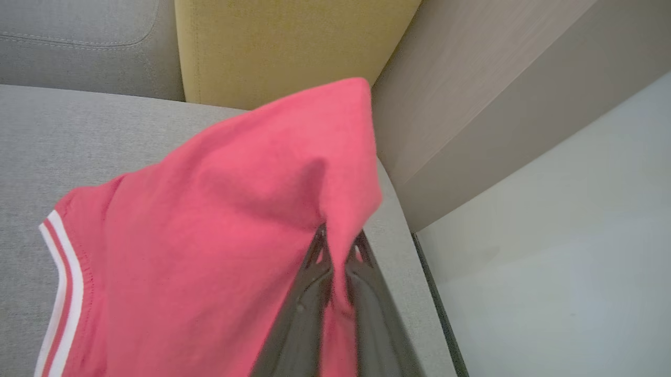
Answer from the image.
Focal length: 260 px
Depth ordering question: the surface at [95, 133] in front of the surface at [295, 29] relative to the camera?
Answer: Yes
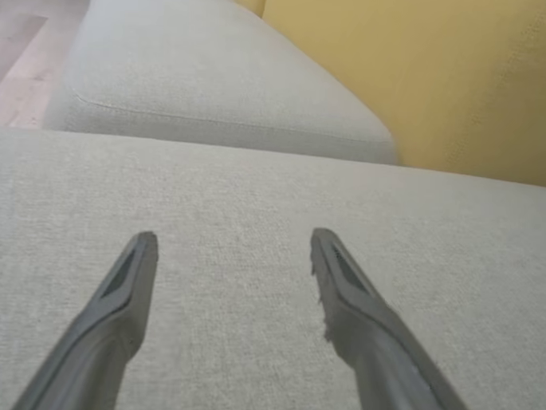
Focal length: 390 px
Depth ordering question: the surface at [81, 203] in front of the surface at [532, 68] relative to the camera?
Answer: Yes
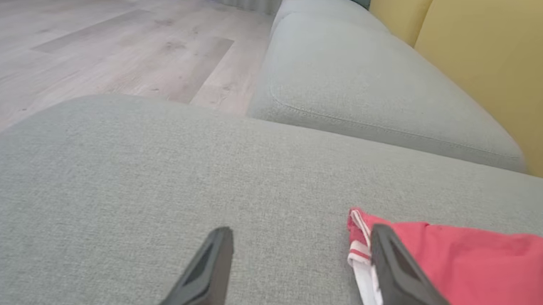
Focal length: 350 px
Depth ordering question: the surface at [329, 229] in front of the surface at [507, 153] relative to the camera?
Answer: Yes
